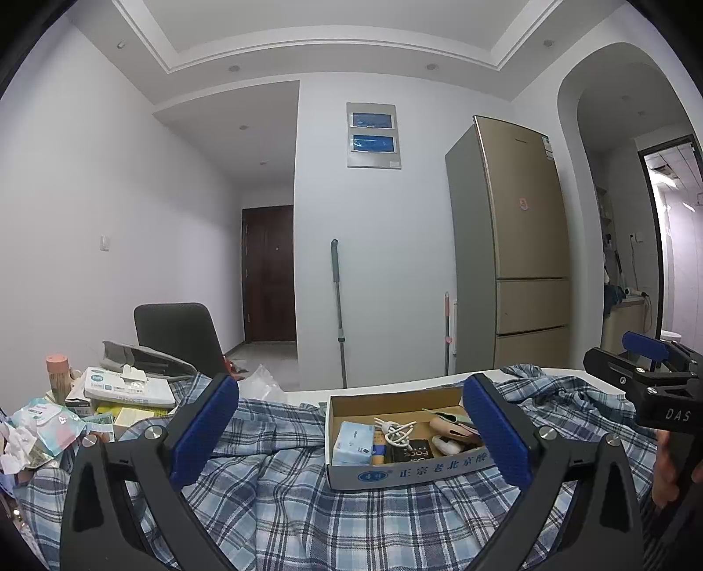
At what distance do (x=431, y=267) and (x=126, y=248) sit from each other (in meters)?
2.105

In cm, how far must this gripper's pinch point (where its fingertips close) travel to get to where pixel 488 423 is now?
7.1

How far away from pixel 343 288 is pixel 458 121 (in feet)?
4.763

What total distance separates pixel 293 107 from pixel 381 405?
2.330m

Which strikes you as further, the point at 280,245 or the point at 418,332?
the point at 280,245

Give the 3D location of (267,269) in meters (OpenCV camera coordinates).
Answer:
(-1.311, -0.422, 4.095)

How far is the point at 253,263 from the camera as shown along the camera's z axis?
4.089 m

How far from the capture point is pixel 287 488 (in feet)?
0.766

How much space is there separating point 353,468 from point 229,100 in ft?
7.820

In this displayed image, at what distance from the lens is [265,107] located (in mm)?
1771

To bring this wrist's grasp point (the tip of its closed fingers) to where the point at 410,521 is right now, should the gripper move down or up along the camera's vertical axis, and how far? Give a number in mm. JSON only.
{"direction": "down", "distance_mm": 182}

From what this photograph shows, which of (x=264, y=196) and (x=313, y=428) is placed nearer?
(x=313, y=428)

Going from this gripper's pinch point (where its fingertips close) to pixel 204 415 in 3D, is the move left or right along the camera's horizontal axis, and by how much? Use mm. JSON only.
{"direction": "left", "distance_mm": 52}

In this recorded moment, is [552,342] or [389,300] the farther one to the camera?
[389,300]

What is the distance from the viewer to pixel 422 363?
1.563 m

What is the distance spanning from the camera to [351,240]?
151.9 cm

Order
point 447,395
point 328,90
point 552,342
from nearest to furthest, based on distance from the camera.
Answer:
point 447,395, point 552,342, point 328,90

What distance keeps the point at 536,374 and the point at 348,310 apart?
113.4 cm

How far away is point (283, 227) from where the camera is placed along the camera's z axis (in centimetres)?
407.4

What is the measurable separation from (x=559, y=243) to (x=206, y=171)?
135.67 inches

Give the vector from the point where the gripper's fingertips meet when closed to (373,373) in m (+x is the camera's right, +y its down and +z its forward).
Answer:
(0.130, 0.415, 1.415)

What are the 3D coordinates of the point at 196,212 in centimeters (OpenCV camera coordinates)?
(-171.3, -93.5, 253.6)

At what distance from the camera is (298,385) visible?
250.2 cm

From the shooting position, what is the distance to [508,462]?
0.066 meters

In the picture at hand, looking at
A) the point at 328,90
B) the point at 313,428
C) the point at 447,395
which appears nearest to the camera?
the point at 313,428

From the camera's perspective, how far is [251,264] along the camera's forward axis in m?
4.089

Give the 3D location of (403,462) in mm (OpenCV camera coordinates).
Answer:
(60, 189, 263)
